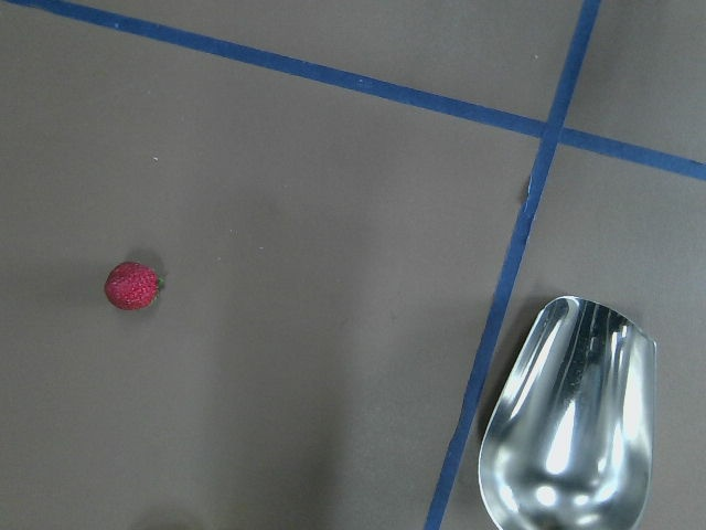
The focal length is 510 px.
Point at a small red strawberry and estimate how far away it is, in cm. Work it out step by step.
Position in the image: (134, 286)
Endpoints: (109, 275), (154, 298)
Size in the image = √((154 - 109)² + (298 - 275)²) = 51 px
True size ≈ 3.1 cm
Distance = focal length · true size / size in the image = 510 · 3.1 / 51 = 31.0 cm
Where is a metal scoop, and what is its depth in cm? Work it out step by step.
Position in the image: (565, 464)
Endpoints: (494, 411), (652, 418)
Size in the image = √((652 - 494)² + (418 - 411)²) = 158 px
True size ≈ 9.2 cm
Distance = focal length · true size / size in the image = 510 · 9.2 / 158 = 29.7 cm
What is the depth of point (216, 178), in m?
0.33
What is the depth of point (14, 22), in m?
0.34
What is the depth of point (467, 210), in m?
0.32
